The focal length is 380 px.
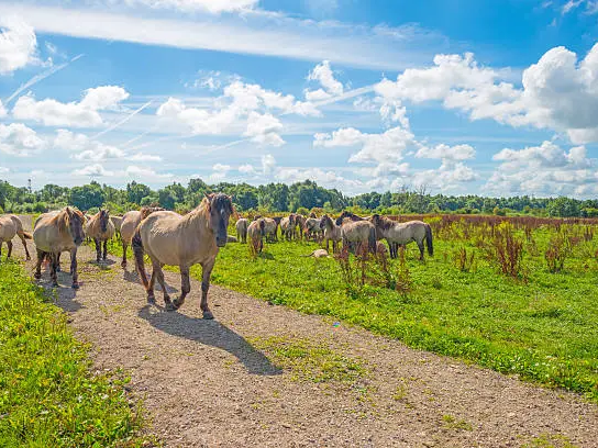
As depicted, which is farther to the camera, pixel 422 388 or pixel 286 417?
pixel 422 388

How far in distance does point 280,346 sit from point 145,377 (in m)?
2.33

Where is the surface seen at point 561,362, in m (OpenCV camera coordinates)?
(4.41, 2.34, 6.38)

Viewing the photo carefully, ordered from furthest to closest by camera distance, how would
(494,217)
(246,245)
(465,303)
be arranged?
(494,217), (246,245), (465,303)

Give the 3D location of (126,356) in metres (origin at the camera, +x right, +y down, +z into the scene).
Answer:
(-2.75, 2.12, 5.96)

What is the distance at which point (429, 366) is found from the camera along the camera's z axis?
20.6 ft

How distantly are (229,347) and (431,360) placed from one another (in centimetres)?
352

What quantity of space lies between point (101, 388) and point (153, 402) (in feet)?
2.71

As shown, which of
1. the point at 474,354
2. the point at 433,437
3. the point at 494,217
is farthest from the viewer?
the point at 494,217

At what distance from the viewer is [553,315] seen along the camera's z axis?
942 centimetres

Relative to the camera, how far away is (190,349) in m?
6.37

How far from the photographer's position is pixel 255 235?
20.9 meters

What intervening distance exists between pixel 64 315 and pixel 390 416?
6.85 m

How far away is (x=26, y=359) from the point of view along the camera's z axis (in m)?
5.62

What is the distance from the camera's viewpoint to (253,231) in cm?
2120

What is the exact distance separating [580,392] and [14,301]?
11.1 metres

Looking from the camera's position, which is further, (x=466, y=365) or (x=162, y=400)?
(x=466, y=365)

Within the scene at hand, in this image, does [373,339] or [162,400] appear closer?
[162,400]

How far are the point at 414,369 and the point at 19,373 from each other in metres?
5.89

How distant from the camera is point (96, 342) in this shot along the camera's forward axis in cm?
652

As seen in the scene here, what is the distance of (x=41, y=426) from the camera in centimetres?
404

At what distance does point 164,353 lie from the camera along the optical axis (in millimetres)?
6157

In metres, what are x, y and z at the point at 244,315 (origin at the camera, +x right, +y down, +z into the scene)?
(-1.25, 2.11, 8.57)
